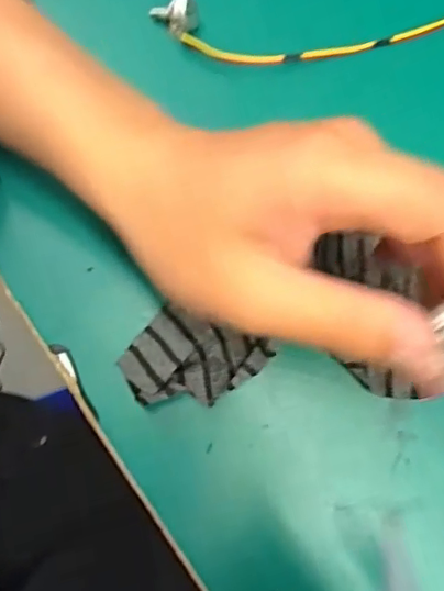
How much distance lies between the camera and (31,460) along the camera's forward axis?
1.522 feet

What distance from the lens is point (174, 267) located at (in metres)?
0.201

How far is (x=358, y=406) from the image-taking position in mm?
283

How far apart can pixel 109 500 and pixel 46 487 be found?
47mm

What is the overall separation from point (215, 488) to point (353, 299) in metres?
0.141

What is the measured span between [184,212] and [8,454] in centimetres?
33.5

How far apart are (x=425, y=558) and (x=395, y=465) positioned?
0.039 m

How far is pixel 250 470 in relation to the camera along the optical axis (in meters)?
0.283

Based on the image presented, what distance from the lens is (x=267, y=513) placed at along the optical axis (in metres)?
0.281

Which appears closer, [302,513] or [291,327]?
[291,327]

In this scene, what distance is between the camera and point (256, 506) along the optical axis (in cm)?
28.2

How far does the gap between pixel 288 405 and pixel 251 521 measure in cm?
5.3

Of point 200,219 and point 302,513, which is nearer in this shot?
point 200,219

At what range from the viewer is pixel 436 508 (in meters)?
0.276

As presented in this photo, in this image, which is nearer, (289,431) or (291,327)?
(291,327)

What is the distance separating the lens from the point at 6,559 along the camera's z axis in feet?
1.363

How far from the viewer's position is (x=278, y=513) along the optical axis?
0.918 feet

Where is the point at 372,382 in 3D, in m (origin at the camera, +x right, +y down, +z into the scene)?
(0.067, 0.039, 0.278)

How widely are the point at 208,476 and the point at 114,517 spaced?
17.4 cm

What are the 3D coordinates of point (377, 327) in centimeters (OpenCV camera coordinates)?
(4.5, 0.9, 17.8)

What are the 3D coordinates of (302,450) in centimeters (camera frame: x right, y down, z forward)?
(3.7, 7.0, 28.3)
